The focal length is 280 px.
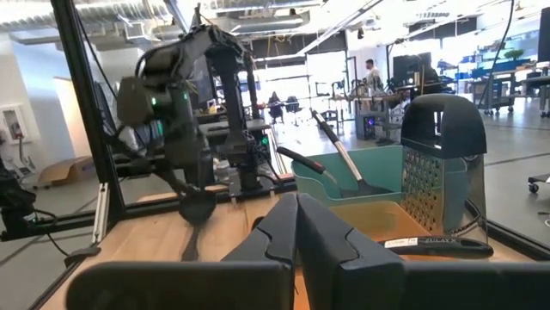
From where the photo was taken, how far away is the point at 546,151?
3.12 meters

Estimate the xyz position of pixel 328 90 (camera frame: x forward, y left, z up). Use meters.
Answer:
(5.195, -1.045, 1.224)

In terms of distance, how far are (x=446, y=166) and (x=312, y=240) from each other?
327 millimetres

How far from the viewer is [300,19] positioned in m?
4.94

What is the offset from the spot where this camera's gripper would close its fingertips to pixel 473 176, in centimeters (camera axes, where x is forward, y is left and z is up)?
(23.3, -23.9, -0.6)

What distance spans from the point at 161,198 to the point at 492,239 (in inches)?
30.30

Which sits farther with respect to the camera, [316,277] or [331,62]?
[331,62]

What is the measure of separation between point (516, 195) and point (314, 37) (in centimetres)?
402.5

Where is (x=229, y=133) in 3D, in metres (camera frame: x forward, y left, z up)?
(0.741, 0.113, 0.060)

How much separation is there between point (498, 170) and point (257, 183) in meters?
3.10

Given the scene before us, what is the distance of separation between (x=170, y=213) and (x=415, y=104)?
2.067 ft

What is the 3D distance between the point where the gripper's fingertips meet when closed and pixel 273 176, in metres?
0.72

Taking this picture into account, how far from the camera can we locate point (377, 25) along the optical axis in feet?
16.47

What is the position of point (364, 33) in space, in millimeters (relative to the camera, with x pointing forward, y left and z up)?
(5080, -1690, 2259)

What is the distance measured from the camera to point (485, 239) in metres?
0.36

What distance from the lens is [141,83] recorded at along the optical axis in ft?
1.36

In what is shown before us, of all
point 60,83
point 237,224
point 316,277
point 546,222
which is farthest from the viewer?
point 60,83

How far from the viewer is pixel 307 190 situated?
51.0cm

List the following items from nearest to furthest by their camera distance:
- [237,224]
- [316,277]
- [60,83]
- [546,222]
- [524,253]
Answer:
[316,277], [524,253], [237,224], [546,222], [60,83]

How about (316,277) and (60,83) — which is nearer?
(316,277)

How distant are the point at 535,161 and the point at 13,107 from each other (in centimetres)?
671.1

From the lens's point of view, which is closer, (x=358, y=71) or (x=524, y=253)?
(x=524, y=253)

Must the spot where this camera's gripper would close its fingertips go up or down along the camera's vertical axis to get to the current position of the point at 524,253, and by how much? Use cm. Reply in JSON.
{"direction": "down", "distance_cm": 13.0}

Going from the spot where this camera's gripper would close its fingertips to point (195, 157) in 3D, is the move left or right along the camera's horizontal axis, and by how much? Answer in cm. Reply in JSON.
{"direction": "left", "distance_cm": 14.8}

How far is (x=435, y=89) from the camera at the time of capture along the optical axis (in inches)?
154.18

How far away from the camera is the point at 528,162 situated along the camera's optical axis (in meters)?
2.92

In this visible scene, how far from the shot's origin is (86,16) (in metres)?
3.79
